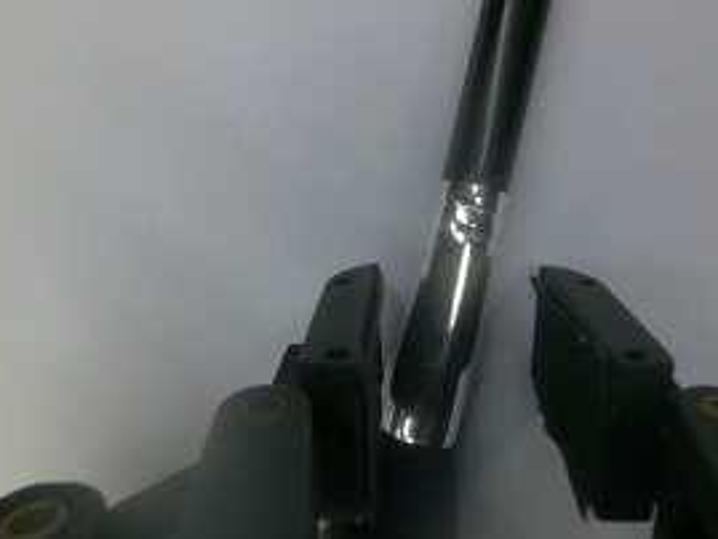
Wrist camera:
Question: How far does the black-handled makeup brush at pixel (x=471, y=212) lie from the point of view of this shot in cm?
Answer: 10.0 centimeters

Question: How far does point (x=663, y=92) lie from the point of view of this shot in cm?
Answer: 10.1 centimeters

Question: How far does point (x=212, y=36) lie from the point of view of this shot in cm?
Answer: 11.7 centimeters

